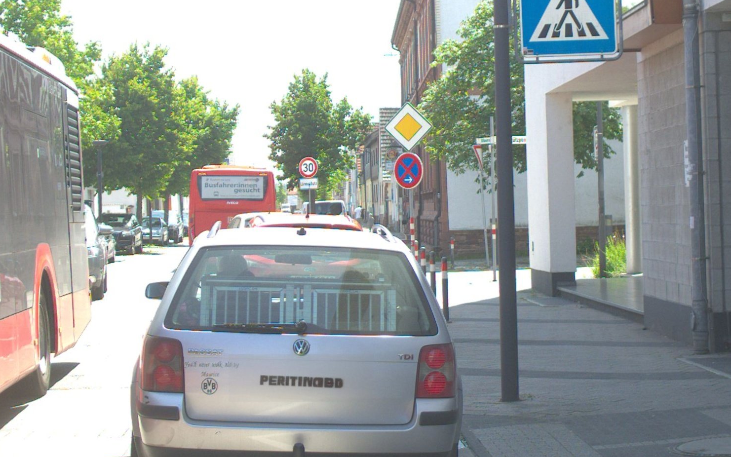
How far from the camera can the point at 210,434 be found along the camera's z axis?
804cm

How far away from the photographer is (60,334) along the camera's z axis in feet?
48.3

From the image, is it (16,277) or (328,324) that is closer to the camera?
(328,324)

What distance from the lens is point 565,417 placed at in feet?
40.2

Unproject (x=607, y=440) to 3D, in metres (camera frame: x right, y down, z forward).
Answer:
(1.56, 1.37, 10.98)

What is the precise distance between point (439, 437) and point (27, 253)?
537 cm

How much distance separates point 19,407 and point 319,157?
36.5 meters

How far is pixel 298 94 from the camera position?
5086 cm

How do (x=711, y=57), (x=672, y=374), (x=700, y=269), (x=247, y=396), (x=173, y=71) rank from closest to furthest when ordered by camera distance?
(x=247, y=396) → (x=672, y=374) → (x=711, y=57) → (x=700, y=269) → (x=173, y=71)

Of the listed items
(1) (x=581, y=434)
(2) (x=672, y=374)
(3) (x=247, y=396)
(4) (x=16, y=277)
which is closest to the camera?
(3) (x=247, y=396)

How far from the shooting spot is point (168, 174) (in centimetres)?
7406

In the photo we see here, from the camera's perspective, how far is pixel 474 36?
164 ft

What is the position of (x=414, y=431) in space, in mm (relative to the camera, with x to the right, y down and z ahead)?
(233, 960, 8060)

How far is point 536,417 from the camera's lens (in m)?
12.5

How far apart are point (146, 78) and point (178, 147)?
336cm

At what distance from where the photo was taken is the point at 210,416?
7979 millimetres

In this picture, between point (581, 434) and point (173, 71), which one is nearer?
point (581, 434)

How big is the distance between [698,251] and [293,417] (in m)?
9.83

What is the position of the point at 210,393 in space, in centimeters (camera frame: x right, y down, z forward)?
(-73, 77, 798)

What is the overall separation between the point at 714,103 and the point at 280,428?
29.2 ft

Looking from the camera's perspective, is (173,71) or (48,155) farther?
(173,71)

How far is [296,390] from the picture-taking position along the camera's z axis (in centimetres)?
789

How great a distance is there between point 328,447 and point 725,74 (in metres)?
8.95
